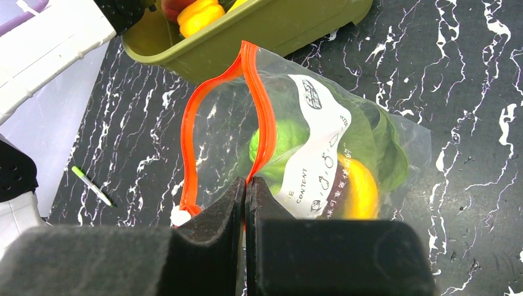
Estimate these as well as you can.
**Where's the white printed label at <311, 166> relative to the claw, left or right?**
Relative to the gripper, the white printed label at <311, 166> is on the right.

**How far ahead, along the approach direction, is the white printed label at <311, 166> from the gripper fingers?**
The remaining forward travel before the fingers are even with the white printed label at <311, 166> is 1.5 cm.

